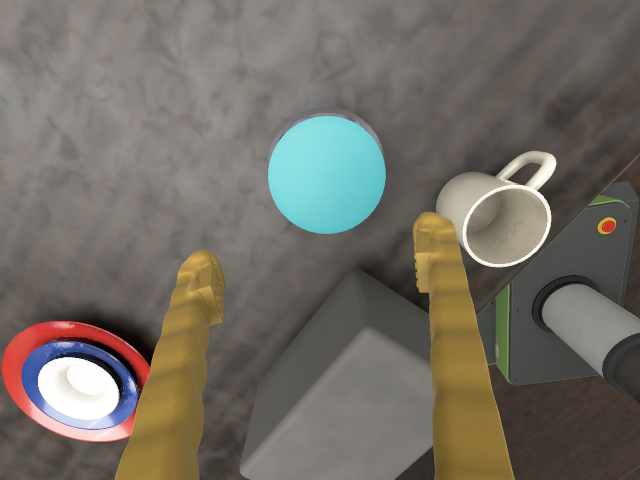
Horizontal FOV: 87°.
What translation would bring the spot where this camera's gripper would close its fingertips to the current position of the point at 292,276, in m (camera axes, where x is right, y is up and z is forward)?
(-0.031, -0.037, 0.235)

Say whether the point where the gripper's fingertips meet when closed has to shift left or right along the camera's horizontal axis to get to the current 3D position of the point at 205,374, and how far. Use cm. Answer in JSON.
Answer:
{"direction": "left", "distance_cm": 3.4}

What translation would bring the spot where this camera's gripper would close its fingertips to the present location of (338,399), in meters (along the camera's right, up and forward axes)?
(0.019, -0.138, 0.134)

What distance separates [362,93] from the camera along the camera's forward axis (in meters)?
0.337

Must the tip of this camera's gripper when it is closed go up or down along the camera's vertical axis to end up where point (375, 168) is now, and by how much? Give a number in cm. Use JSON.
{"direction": "up", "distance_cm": 7.2}

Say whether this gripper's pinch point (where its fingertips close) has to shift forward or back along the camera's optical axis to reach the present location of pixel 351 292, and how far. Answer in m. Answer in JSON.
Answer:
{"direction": "forward", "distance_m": 0.181}

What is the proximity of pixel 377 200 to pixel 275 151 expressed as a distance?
0.106m

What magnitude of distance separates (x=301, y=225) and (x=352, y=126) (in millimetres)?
104

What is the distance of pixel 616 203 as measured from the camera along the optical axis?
0.904m

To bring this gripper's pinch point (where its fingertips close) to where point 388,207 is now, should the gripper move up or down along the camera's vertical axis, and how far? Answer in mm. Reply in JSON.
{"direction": "up", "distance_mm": 43}

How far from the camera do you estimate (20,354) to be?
421 millimetres

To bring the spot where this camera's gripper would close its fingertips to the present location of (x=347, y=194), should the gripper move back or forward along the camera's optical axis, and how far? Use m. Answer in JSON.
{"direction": "forward", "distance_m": 0.146}

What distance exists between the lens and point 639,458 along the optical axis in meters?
1.570

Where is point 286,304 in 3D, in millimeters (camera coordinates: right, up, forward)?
(-42, -81, 422)

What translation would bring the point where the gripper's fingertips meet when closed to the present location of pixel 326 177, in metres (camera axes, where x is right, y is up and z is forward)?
(0.008, 0.065, 0.140)

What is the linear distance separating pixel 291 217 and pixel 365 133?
0.340 ft

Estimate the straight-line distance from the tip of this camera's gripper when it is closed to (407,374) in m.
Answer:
0.184

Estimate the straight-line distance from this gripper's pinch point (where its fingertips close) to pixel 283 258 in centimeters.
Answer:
23.1

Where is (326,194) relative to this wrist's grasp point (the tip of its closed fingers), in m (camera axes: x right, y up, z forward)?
(0.008, 0.050, 0.146)

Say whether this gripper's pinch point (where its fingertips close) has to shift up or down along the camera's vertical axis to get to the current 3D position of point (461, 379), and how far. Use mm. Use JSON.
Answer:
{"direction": "down", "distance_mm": 24}
